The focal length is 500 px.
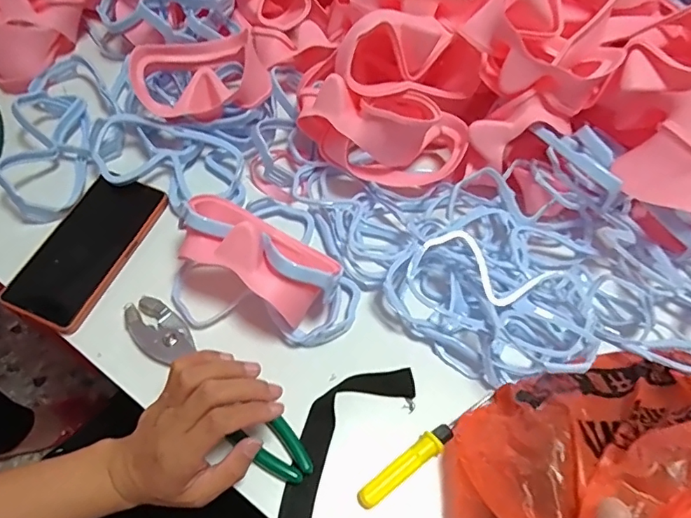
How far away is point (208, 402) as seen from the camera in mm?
321

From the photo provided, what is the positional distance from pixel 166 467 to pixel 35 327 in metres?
1.138

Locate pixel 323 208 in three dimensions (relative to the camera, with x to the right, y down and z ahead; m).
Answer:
(-0.022, -0.049, 0.491)

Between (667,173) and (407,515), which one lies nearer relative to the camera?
(407,515)

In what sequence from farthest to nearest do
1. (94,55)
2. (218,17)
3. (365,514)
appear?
1. (94,55)
2. (218,17)
3. (365,514)

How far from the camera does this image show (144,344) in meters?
0.402

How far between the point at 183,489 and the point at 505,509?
0.212 m

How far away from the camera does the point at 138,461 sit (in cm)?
34.2

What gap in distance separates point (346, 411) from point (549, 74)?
0.344 meters

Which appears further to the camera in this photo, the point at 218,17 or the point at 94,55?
the point at 94,55

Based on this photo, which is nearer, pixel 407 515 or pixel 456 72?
pixel 407 515

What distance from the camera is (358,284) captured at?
0.461 m

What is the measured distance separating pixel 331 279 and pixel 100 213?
10.07 inches

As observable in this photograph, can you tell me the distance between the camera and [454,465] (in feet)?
1.218

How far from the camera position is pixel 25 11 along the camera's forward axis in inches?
21.86

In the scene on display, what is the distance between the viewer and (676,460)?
304 millimetres

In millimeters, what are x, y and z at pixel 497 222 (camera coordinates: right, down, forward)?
(146, -35, 499)

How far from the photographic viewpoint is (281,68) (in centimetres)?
57.0

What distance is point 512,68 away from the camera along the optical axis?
465 millimetres

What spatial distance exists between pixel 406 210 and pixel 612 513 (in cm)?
30.3

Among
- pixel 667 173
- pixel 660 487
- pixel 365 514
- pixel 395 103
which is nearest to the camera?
pixel 660 487

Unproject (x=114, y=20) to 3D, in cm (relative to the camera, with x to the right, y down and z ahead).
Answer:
(-27.9, -28.8, 58.2)

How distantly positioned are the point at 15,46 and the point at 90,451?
473 mm
